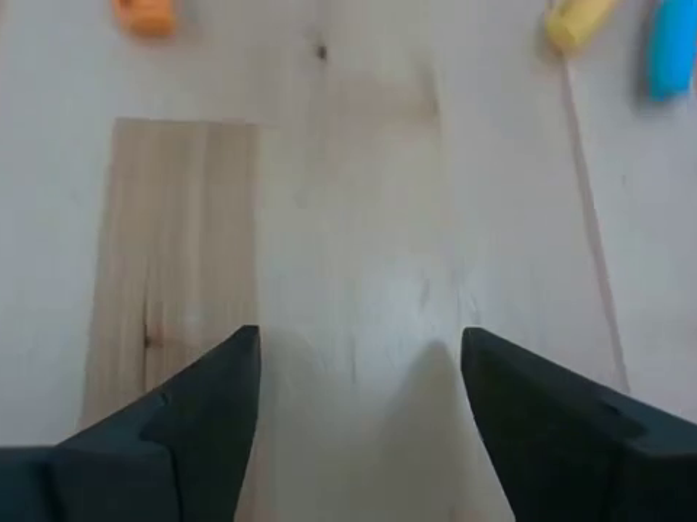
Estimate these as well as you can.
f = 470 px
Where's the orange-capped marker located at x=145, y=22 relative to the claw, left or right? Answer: left
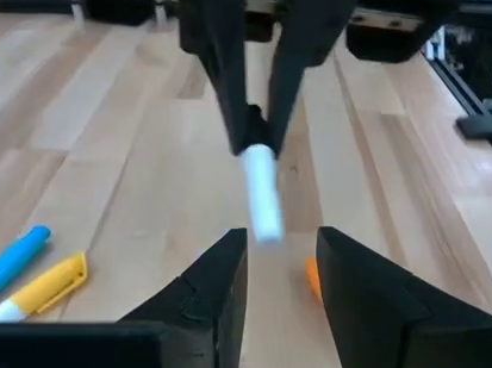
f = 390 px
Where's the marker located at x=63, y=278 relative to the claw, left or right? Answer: left
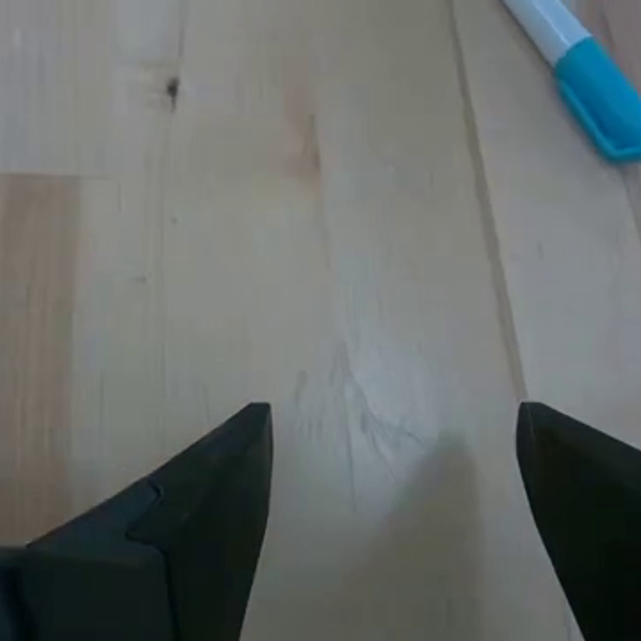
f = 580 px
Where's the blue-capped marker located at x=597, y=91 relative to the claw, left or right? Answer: right
